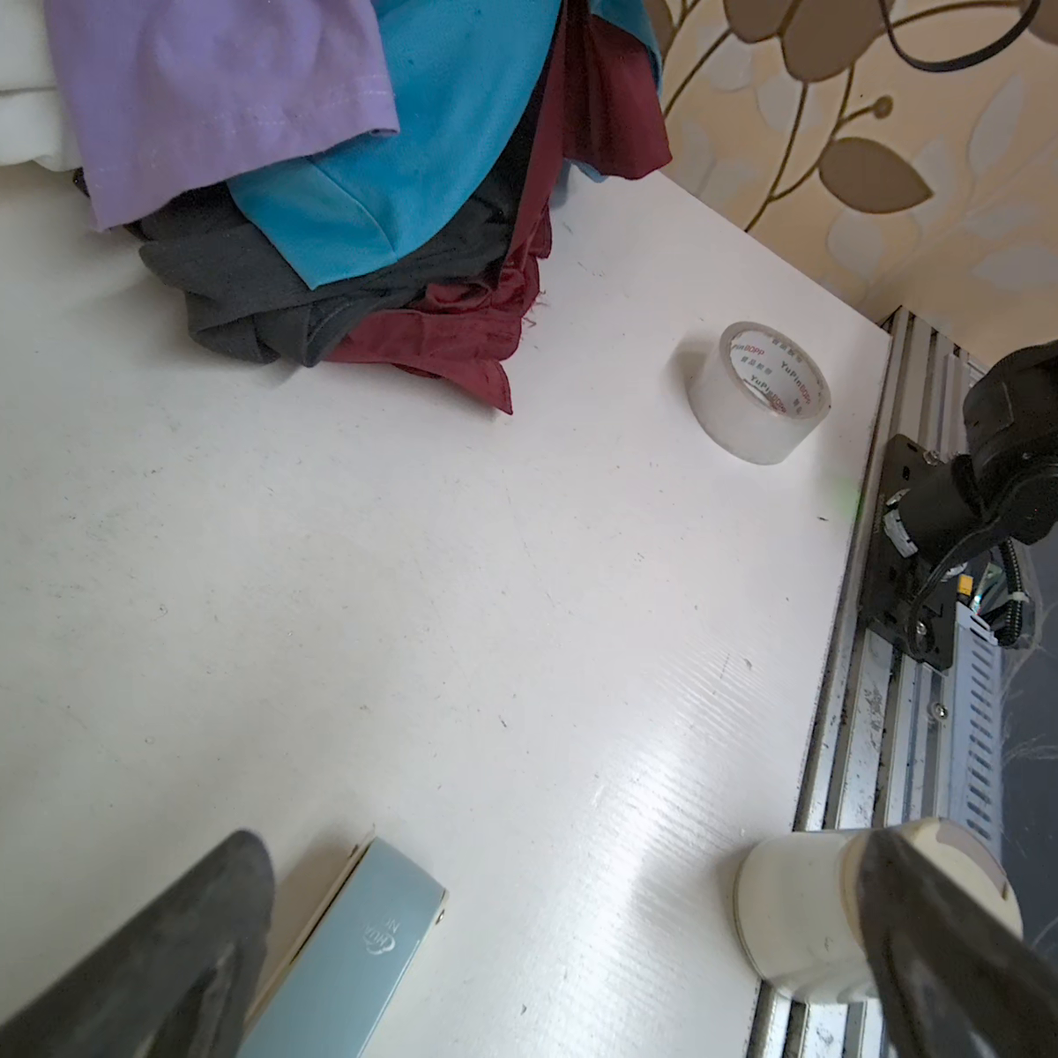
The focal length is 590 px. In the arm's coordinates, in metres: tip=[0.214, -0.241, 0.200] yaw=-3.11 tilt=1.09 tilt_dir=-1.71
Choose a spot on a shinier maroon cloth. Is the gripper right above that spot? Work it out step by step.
Shinier maroon cloth: at (456, 349)
Going straight down, the gripper lands at: (435, 918)
Offset right in the picture ≈ -0.019 m (measured parallel to the ground, though from here the point appears right of the landing spot)
Offset up in the picture ≈ 0.296 m
Picture right, in the arm's axes = (cos(yaw), sin(yaw)) = (cos(-3.11), sin(-3.11)) = (-1.000, -0.032)
Picture up, in the arm's axes = (-sin(yaw), cos(yaw)) = (0.032, -1.000)
Move = offset right × picture right + offset up × picture up = -0.019 × (-1.000, -0.032) + 0.296 × (0.032, -1.000) = (0.028, -0.295) m
New position = tip + move = (0.214, -0.241) + (0.028, -0.295) = (0.242, -0.536) m
Distance to move = √(0.028² + (-0.295)²) = 0.296 m
Lined up (within 0.02 m)? 0.296 ≥ 0.02, so no
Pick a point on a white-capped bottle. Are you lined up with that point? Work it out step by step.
White-capped bottle: at (795, 906)
Going straight down, the gripper lands at: (435, 918)
Offset right in the picture ≈ 0.149 m
Offset up in the picture ≈ 0.004 m
Picture right, in the arm's axes = (cos(yaw), sin(yaw)) = (cos(-3.11), sin(-3.11)) = (-1.000, -0.032)
Picture up, in the arm's axes = (-sin(yaw), cos(yaw)) = (0.032, -1.000)
Move = offset right × picture right + offset up × picture up = 0.149 × (-1.000, -0.032) + 0.004 × (0.032, -1.000) = (-0.149, -0.009) m
New position = tip + move = (0.214, -0.241) + (-0.149, -0.009) = (0.065, -0.250) m
Distance to move = √((-0.149)² + (-0.009)²) = 0.149 m
Lined up (within 0.02 m)? 0.149 ≥ 0.02, so no
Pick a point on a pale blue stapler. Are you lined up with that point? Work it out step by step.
Pale blue stapler: at (354, 953)
Going straight down, the gripper lands at: (435, 918)
Offset right in the picture ≈ -0.026 m
Offset up in the picture ≈ -0.009 m
Picture right, in the arm's axes = (cos(yaw), sin(yaw)) = (cos(-3.11), sin(-3.11)) = (-1.000, -0.032)
Picture up, in the arm's axes = (-sin(yaw), cos(yaw)) = (0.032, -1.000)
Move = offset right × picture right + offset up × picture up = -0.026 × (-1.000, -0.032) + (-0.009) × (0.032, -1.000) = (0.026, 0.010) m
New position = tip + move = (0.214, -0.241) + (0.026, 0.010) = (0.240, -0.231) m
Distance to move = √(0.026² + 0.010²) = 0.028 m
Lined up (within 0.02 m)? 0.028 ≥ 0.02, so no
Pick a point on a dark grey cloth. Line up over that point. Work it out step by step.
Dark grey cloth: at (235, 285)
Going straight down, the gripper lands at: (435, 918)
Offset right in the picture ≈ -0.139 m
Offset up in the picture ≈ 0.267 m
Picture right, in the arm's axes = (cos(yaw), sin(yaw)) = (cos(-3.11), sin(-3.11)) = (-1.000, -0.032)
Picture up, in the arm's axes = (-sin(yaw), cos(yaw)) = (0.032, -1.000)
Move = offset right × picture right + offset up × picture up = -0.139 × (-1.000, -0.032) + 0.267 × (0.032, -1.000) = (0.148, -0.263) m
New position = tip + move = (0.214, -0.241) + (0.148, -0.263) = (0.362, -0.504) m
Distance to move = √(0.148² + (-0.263)²) = 0.302 m
Lined up to begin with (within 0.02 m)? 0.302 ≥ 0.02, so no
